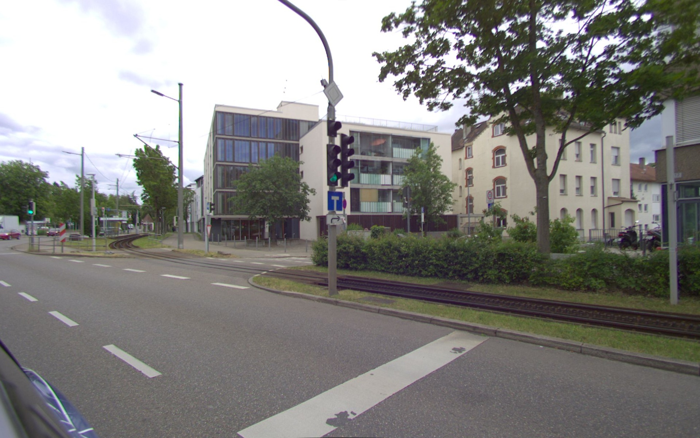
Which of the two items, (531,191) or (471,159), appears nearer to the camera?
(531,191)

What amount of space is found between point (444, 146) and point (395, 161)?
6422mm

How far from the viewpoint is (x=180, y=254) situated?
21.4 meters

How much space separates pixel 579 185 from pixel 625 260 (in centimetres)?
3563

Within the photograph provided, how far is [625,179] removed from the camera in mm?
41201

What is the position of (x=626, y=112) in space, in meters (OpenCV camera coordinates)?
(6.35, -2.28, 8.17)

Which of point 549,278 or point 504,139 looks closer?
point 549,278

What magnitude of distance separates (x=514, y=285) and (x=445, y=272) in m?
1.98

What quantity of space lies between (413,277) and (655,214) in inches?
2309

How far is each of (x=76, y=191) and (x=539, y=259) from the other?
4696 centimetres

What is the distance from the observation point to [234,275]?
11.4 meters

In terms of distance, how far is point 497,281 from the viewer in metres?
9.39

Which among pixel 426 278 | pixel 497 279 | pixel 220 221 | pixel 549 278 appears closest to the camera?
pixel 549 278

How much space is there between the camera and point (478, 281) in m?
9.77

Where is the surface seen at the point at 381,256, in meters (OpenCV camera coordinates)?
(1.23, 1.22, 11.97)

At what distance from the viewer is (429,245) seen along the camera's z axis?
10.8m

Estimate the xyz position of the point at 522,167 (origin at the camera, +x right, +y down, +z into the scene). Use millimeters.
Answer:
(18980, -5202, 38744)

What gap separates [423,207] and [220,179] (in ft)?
71.8

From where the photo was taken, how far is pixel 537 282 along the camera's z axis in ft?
28.6

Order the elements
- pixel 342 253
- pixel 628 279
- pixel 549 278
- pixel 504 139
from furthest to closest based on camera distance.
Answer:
pixel 504 139 > pixel 342 253 > pixel 549 278 > pixel 628 279

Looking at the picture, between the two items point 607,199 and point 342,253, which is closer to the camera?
point 342,253

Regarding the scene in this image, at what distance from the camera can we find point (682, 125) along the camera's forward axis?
46.9 ft

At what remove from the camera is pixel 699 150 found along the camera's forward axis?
1372cm
